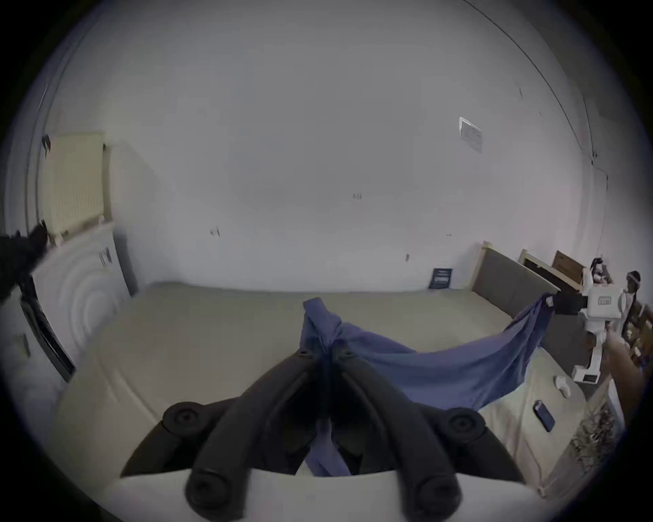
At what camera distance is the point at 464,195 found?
36.10 inches

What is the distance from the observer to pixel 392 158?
0.79m

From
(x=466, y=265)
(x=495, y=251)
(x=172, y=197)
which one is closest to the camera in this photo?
(x=172, y=197)

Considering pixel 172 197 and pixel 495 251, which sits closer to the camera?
pixel 172 197

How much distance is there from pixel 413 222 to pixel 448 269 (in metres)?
0.45

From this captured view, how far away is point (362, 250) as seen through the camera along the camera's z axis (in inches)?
37.33

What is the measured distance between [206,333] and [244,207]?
0.54 m

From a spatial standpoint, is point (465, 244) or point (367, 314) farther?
point (465, 244)

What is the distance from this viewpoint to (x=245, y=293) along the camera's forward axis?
0.85m

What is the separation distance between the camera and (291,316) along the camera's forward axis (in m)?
0.74

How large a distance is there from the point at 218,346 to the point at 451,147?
139.7 centimetres

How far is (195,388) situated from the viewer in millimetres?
368

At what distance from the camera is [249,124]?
634 millimetres

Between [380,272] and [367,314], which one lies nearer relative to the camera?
[367,314]

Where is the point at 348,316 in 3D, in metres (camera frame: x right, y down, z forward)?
(0.090, 0.228, 0.787)

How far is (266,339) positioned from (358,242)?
601 millimetres

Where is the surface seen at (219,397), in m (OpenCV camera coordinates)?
(-0.278, 0.351, 0.369)

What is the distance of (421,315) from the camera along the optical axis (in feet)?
2.69

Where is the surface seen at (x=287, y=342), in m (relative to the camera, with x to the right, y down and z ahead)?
(-0.133, 0.274, 0.610)

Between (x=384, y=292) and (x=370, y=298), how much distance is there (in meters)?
0.12

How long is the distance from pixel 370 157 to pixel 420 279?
0.75 metres

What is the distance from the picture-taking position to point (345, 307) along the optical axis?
0.84 metres

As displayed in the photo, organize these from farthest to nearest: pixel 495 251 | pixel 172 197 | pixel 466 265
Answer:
1. pixel 466 265
2. pixel 495 251
3. pixel 172 197
